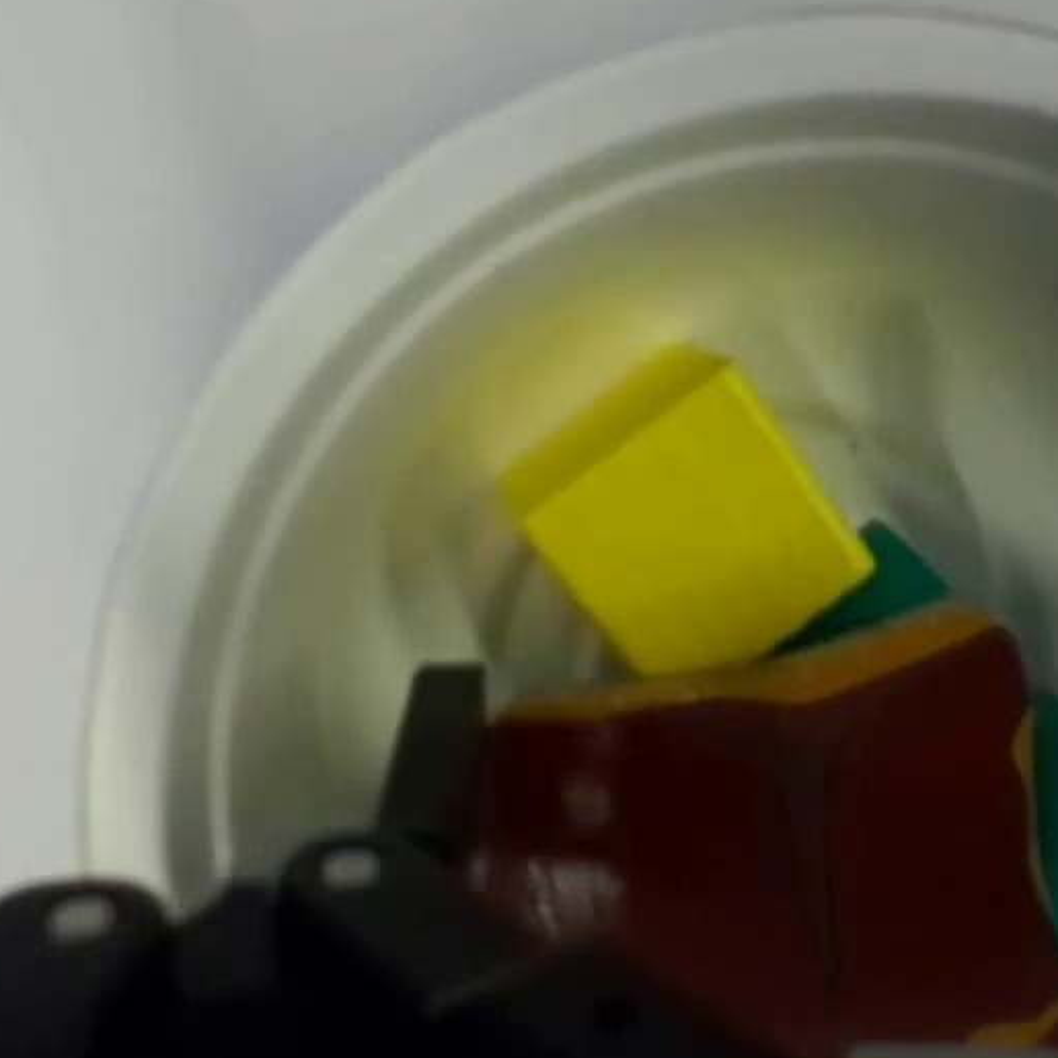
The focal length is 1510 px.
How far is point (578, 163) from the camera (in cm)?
13.7
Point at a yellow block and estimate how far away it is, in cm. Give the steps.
Pixel: (689, 533)
Edge pixels: (579, 603), (789, 445)
Size in the image = √((789 - 579)² + (603 - 445)²) = 263 px
Actual size ≈ 3.1 cm
Depth = focal length × actual size / size in the image = 1510 × 3.1 / 263 = 17.8 cm
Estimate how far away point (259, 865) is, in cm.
16.1
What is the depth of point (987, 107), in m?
0.141
